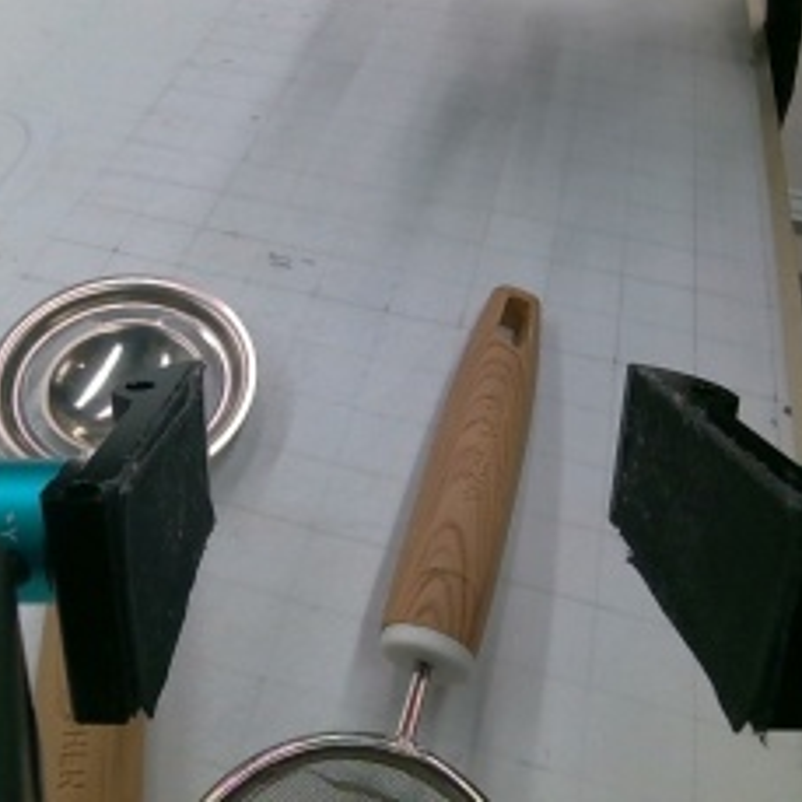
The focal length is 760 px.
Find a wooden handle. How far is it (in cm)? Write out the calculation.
Pixel: (471, 478)
Endpoints: (428, 456), (516, 478)
Apparent span = sqrt((516 - 428)**2 + (478 - 456)**2) = 91 px
Physical span ~ 2.2 cm
Distance from the camera = focal length * physical span / apparent span = 760 * 2.2 / 91 = 18.4 cm
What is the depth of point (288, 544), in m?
0.19
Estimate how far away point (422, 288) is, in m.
0.25
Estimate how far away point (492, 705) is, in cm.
16.9
